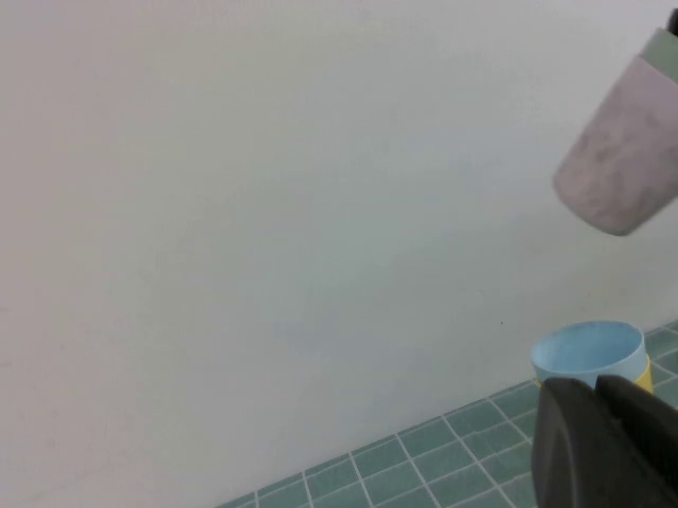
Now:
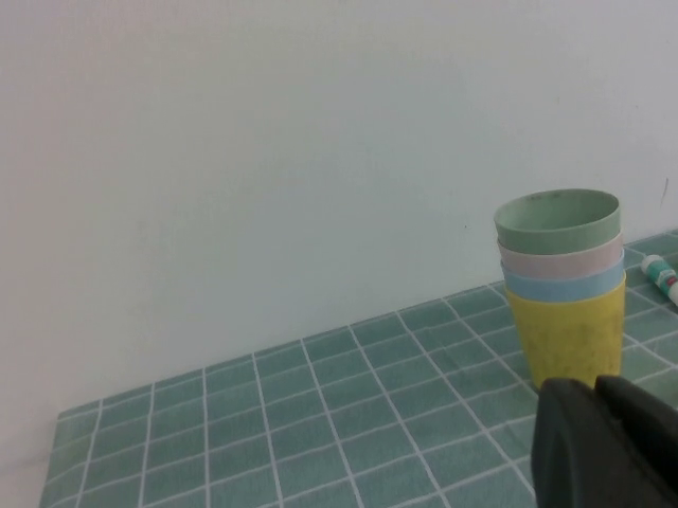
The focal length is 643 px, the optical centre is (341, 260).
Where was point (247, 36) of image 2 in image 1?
[274, 171]
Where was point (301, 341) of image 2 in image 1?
[350, 454]
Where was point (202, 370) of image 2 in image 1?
[255, 494]
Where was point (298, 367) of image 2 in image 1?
[349, 485]
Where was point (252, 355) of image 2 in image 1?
[302, 473]
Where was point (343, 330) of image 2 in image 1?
[391, 440]
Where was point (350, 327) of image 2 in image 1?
[397, 436]
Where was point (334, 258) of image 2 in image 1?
[374, 368]
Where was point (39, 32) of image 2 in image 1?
[83, 190]
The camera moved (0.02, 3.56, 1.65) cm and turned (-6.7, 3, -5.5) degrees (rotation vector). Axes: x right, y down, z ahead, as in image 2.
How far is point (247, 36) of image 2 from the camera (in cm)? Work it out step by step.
In image 1: (274, 171)
Lens distortion: small
Without the rotation = (274, 171) rotated by (6.7, -3, 5.5) degrees = (251, 84)
Shift in y = 84 − 36 = 48 px
Pixels from centre = 84 − 260 = -176 px
Depth = (focal length × move down − pixels from centre × move ahead) / shift = (643 × 3.56 − (-176) × 1.65) / 48 = (2289.08 − (-290.4)) / 48 = 2579.48 / 48 = 53.7 cm
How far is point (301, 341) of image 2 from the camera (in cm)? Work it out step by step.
In image 1: (350, 454)
Lens distortion: small
Without the rotation = (350, 454) rotated by (6.7, -3, 5.5) degrees = (302, 373)
Shift in y = 373 − 341 = 32 px
Pixels from centre = 373 − 260 = 113 px
Depth = (focal length × move down − pixels from centre × move ahead) / shift = (643 × 3.56 − 113 × 1.65) / 32 = (2289.08 − 186.45) / 32 = 2102.63 / 32 = 65.7 cm
